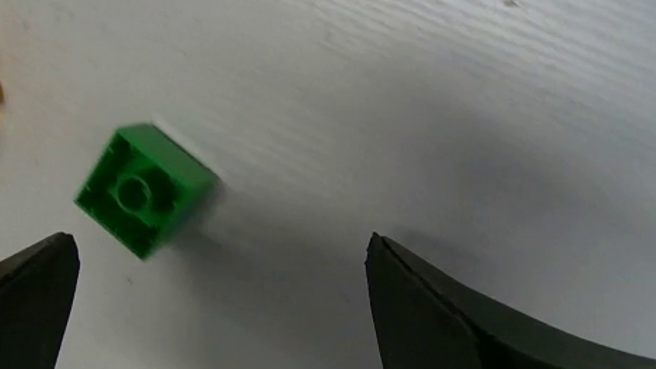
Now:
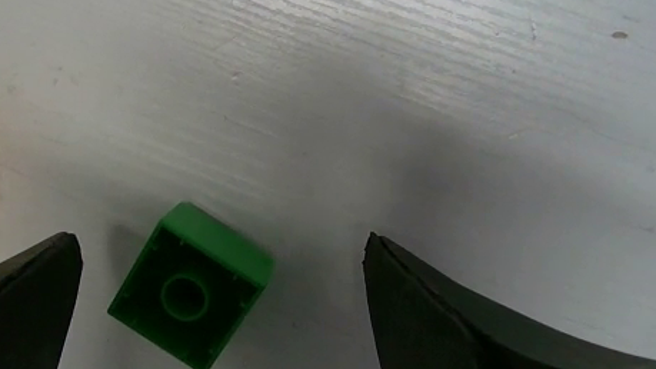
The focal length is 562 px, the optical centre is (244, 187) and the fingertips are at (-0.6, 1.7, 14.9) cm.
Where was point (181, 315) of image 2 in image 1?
[129, 208]
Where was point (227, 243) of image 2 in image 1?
[172, 156]
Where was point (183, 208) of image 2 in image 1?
[144, 126]
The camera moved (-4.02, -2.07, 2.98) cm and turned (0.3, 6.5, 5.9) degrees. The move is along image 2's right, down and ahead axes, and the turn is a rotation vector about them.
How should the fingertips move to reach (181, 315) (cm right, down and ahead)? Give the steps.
Match in image 1: (129, 208)
Lens distortion: small
Corrected for the turn = (129, 208) rotated by (-0.3, -6.5, -5.9) degrees = (64, 227)
Disparity in x = 64 - 181 = -117 px
Pixels from centre = 64 - 244 = -180 px
Depth = (focal length · move right - pixels from centre · move ahead) / disparity = (562 · (-4.02) - (-180) · 2.98) / (-117) = (-2259.24 - (-536.4)) / (-117) = -1722.84 / (-117) = 14.7 cm
Right of the camera = (x - centre x) · depth / focal length = (181 - 244) · 14.7 / 562 = -1.6 cm
Down from the camera = (y - centre y) · depth / focal length = (315 - 187) · 14.7 / 562 = 3.3 cm
Offset = (right, down, depth) - fingertips = (-1.6, 3.3, 14.7) - (-0.6, 1.7, 14.9) = (-1.0, 1.6, -0.2) cm
Is that point where the fingertips would close? yes
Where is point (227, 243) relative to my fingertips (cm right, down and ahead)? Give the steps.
Match in image 1: (172, 156)
Lens distortion: small
Corrected for the turn = (172, 156) rotated by (-0.3, -6.5, -5.9) degrees = (103, 169)
Disparity in x = 103 - 227 = -124 px
Pixels from centre = 103 - 244 = -141 px
Depth = (focal length · move right - pixels from centre · move ahead) / disparity = (562 · (-4.02) - (-141) · 2.98) / (-124) = (-2259.24 - (-420.18)) / (-124) = -1839.06 / (-124) = 14.8 cm
Right of the camera = (x - centre x) · depth / focal length = (227 - 244) · 14.8 / 562 = -0.4 cm
Down from the camera = (y - centre y) · depth / focal length = (243 - 187) · 14.8 / 562 = 1.5 cm
Offset = (right, down, depth) - fingertips = (-0.4, 1.5, 14.8) - (-0.6, 1.7, 14.9) = (0.2, -0.2, -0.1) cm
Is that point where the fingertips would close? yes
